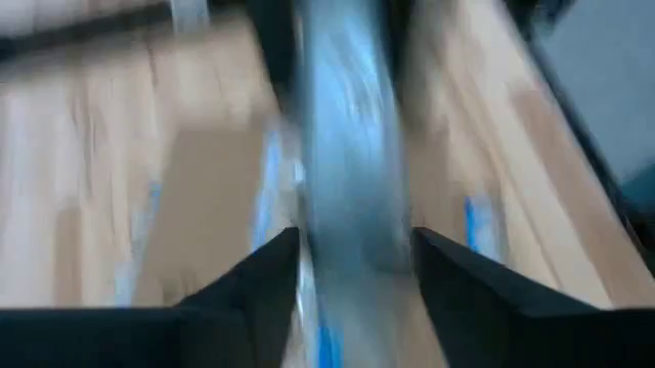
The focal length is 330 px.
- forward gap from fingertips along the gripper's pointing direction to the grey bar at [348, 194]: 1.4 centimetres
